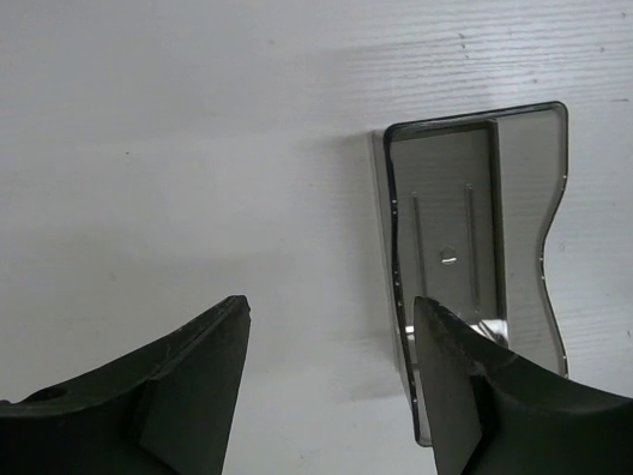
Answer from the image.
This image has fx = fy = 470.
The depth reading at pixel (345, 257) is eleven inches.
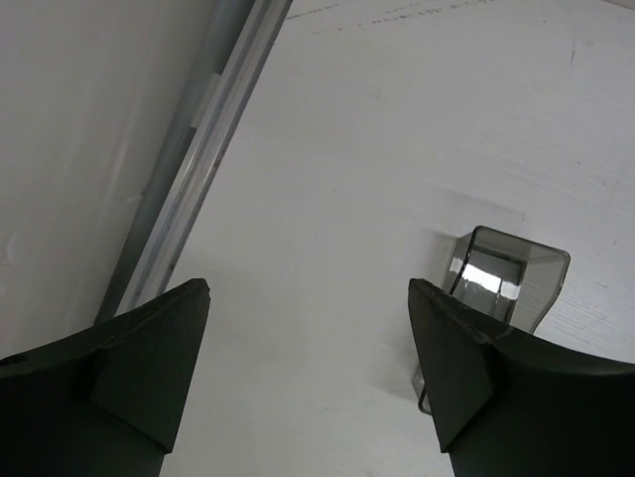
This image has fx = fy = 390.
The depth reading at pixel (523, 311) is fifteen inches.
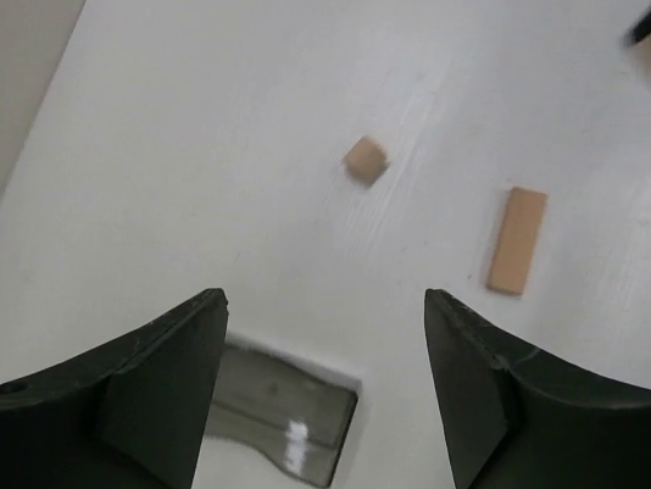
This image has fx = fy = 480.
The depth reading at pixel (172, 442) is four inches.
